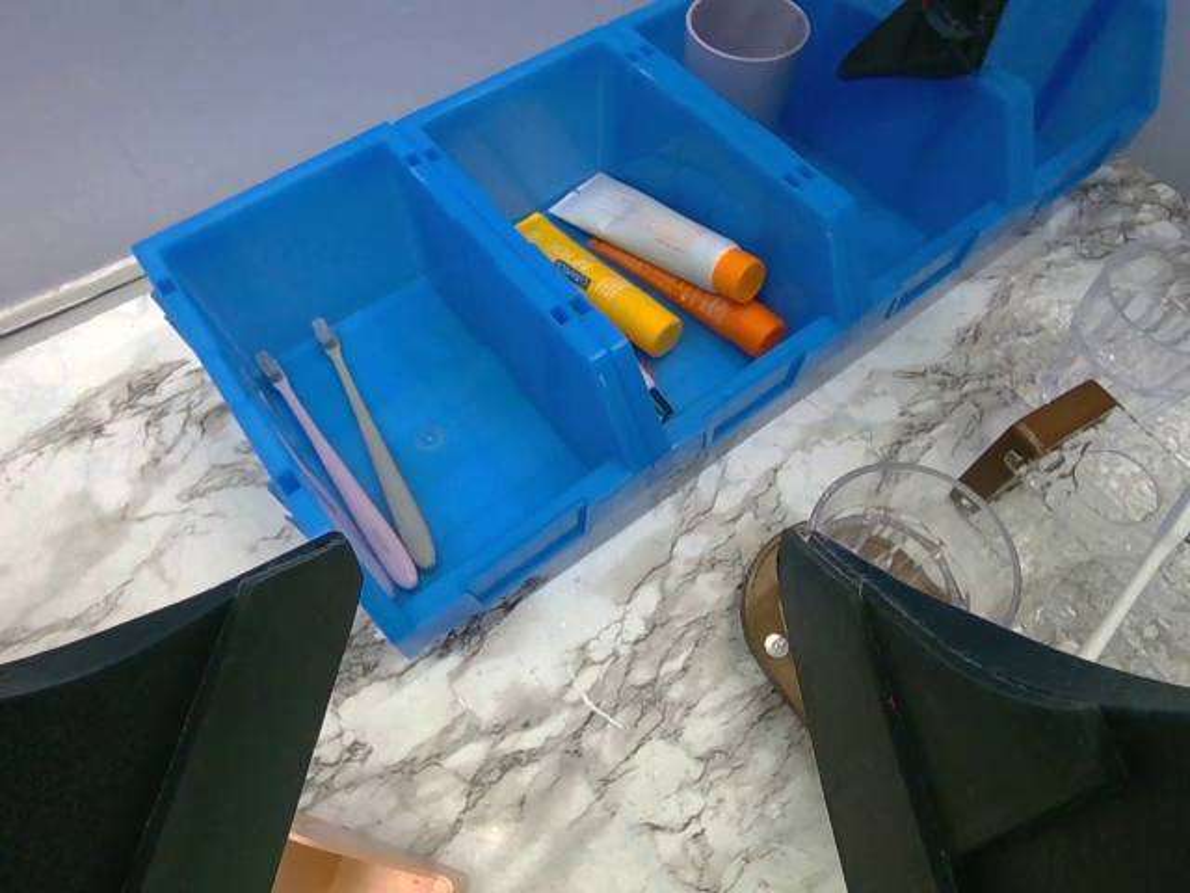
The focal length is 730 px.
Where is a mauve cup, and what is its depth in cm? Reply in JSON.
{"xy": [757, 32], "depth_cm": 48.5}
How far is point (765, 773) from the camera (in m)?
0.35
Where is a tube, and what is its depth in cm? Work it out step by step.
Location: (605, 209)
Edges: (649, 261), (674, 212)
Size in the image = √((674 - 649)² + (261 - 212)²) = 55 px
Actual size ≈ 3.4 cm
Depth = focal length × actual size / size in the image = 730 × 3.4 / 55 = 45.1 cm
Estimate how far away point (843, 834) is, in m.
0.11
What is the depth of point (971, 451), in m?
0.44
